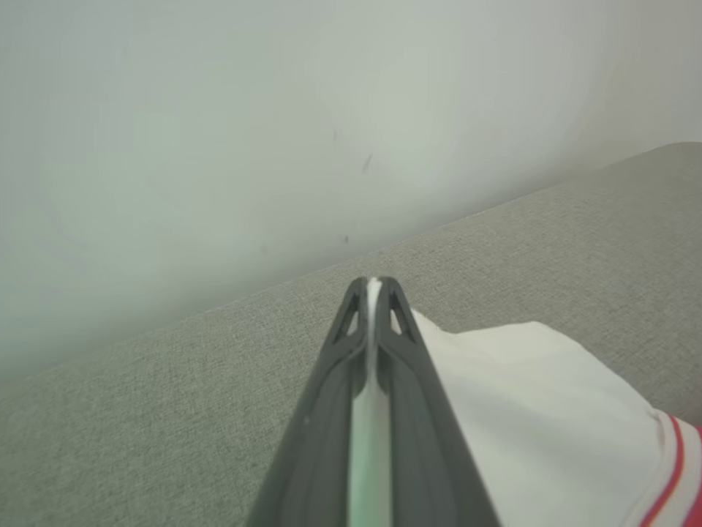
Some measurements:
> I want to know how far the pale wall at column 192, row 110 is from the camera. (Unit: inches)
10.6
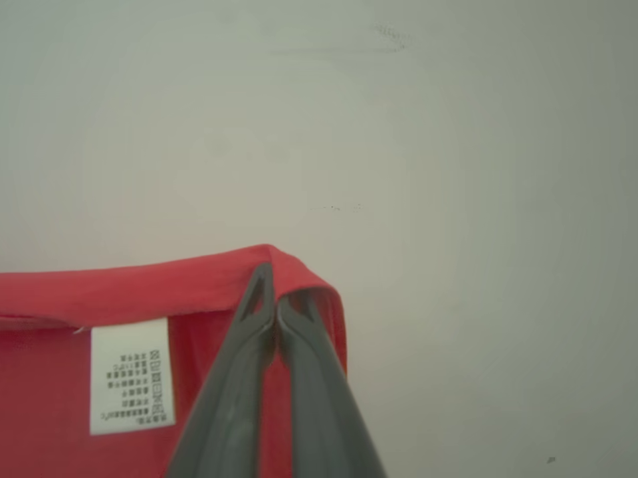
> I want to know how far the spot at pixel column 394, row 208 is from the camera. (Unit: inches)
7.2
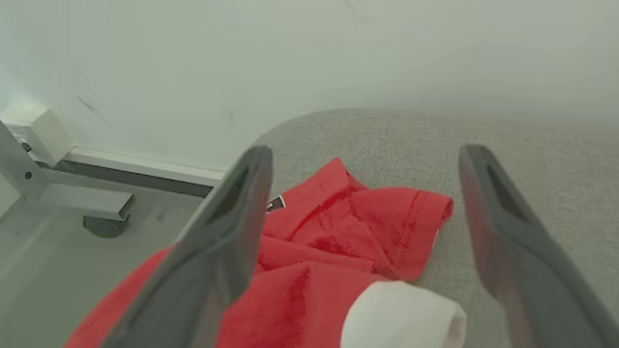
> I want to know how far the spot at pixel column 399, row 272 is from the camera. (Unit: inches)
9.7
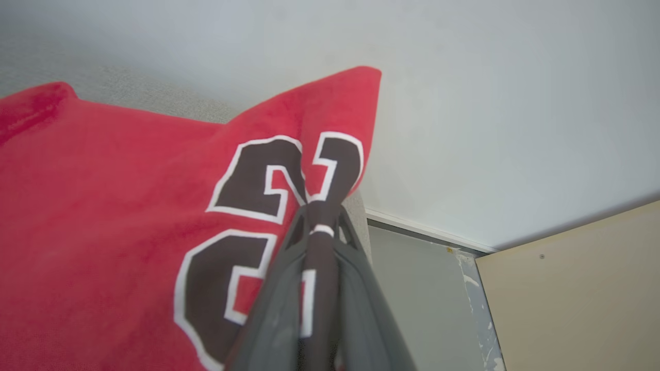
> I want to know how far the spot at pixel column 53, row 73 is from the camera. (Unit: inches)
7.0
